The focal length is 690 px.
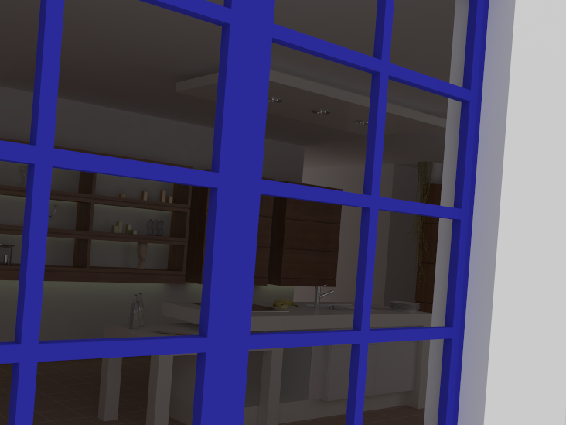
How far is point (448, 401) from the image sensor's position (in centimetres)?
194

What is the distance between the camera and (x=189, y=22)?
3.88 meters

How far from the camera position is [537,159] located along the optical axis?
2.06 meters

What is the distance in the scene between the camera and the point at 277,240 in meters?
7.92

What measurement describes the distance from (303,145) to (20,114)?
349 centimetres

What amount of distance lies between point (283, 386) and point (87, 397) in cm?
154

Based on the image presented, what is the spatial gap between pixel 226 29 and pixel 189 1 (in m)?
0.11

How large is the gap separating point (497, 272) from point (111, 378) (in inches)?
132

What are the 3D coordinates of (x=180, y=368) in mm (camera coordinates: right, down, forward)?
(-722, 1094, 4772)

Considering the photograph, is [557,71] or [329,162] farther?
[329,162]

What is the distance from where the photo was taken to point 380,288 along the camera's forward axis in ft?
31.6

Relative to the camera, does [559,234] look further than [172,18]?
No

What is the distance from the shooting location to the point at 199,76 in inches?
204

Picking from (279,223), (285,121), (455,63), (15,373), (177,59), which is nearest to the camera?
(15,373)

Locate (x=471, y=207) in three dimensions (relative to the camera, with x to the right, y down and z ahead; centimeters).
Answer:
(54, -1, 199)

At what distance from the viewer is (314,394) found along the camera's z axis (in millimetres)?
5109

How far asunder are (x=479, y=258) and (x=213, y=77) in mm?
3167

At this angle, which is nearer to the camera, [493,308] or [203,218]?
[493,308]

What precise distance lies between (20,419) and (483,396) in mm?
1284

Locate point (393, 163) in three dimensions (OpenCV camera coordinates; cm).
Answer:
(154, -67, 960)

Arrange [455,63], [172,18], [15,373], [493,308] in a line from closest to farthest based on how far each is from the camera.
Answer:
[15,373], [493,308], [455,63], [172,18]

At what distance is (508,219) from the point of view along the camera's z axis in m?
1.96

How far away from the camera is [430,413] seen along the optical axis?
2046mm
